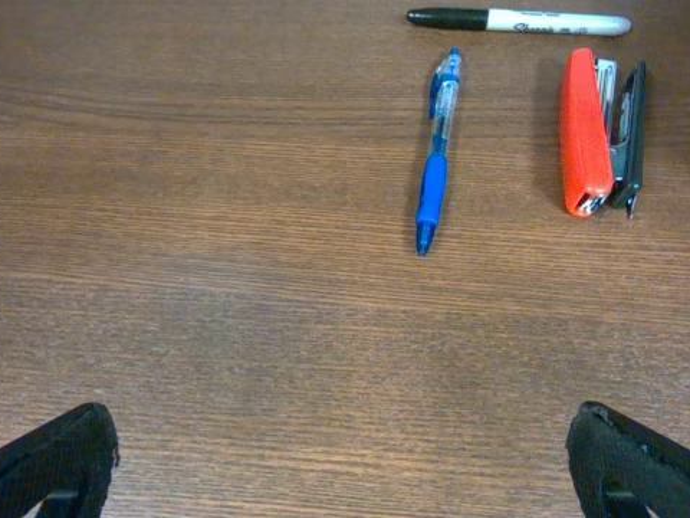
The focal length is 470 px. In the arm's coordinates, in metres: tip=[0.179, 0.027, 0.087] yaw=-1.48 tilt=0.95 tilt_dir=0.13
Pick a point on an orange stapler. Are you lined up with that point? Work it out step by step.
Orange stapler: at (603, 163)
Where the gripper would land, going straight down: (359, 467)
Gap right in the picture ≈ 0.117 m
Gap up in the picture ≈ 0.131 m
Picture right, in the arm's axes = (cos(yaw), sin(yaw)) = (cos(-1.48), sin(-1.48)) = (0.091, -0.996)
Picture up, in the arm's axes = (-sin(yaw), cos(yaw)) = (0.996, 0.091)
Move = gap right * picture right + gap up * picture up = 0.117 * (0.091, -0.996) + 0.131 * (0.996, 0.091) = (0.141, -0.105) m
New position = tip + move = (0.179, 0.027) + (0.141, -0.105) = (0.320, -0.078) m
Length of the move = sqrt(0.141^2 + (-0.105)^2) = 0.176 m
Lined up (within 0.02 m)? 0.176 >= 0.02, so no
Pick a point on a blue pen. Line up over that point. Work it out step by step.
Blue pen: at (443, 87)
Where the gripper would land, going straight down: (359, 467)
Gap right in the picture ≈ 0.049 m
Gap up in the picture ≈ 0.200 m
Picture right, in the arm's axes = (cos(yaw), sin(yaw)) = (cos(-1.48), sin(-1.48)) = (0.091, -0.996)
Picture up, in the arm's axes = (-sin(yaw), cos(yaw)) = (0.996, 0.091)
Move = gap right * picture right + gap up * picture up = 0.049 * (0.091, -0.996) + 0.200 * (0.996, 0.091) = (0.204, -0.031) m
New position = tip + move = (0.179, 0.027) + (0.204, -0.031) = (0.383, -0.004) m
Length of the move = sqrt(0.204^2 + (-0.031)^2) = 0.206 m
Lined up already (within 0.02 m)? 0.206 >= 0.02, so no
